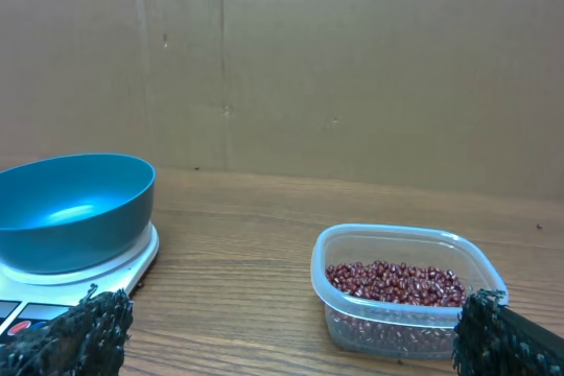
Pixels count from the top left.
L/R of the blue bowl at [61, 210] w.r.t. gripper: left
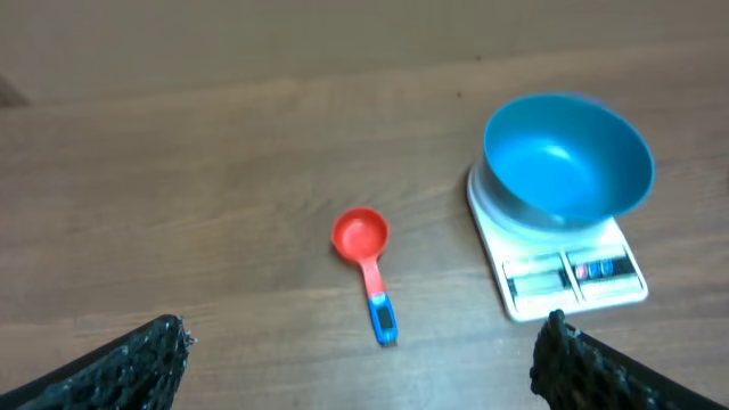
L/R of the white scale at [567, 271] w.r.t. gripper: right
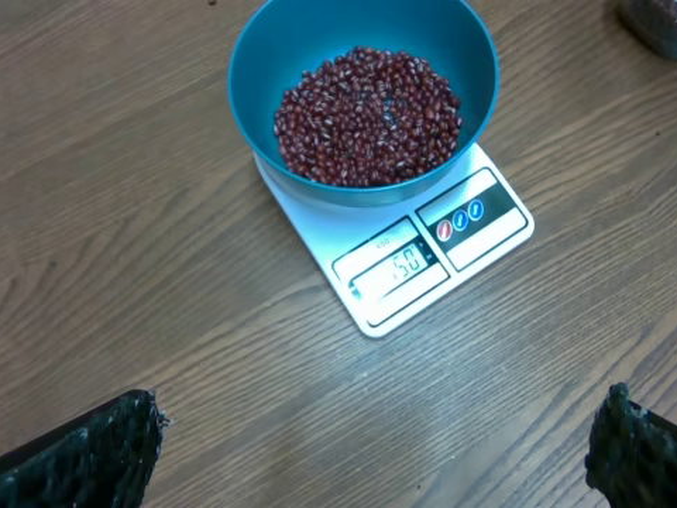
L/R of the white scale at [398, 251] w.r.t. gripper: right
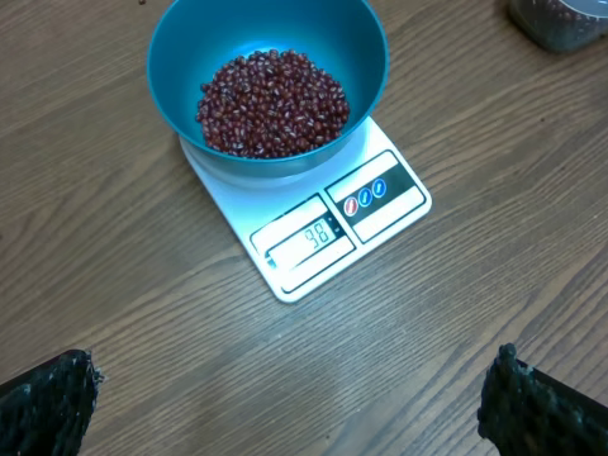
L/R of the white scale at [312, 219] w.r.t. gripper: right
